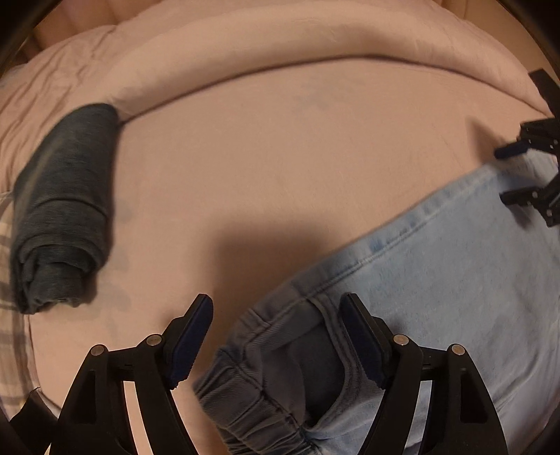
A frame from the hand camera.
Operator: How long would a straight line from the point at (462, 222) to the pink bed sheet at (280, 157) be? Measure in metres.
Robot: 0.153 m
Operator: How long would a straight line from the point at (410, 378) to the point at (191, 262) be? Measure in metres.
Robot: 0.133 m
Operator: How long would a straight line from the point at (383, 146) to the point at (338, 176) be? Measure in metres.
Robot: 0.054 m
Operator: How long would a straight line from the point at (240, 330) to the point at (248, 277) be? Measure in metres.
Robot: 0.033 m
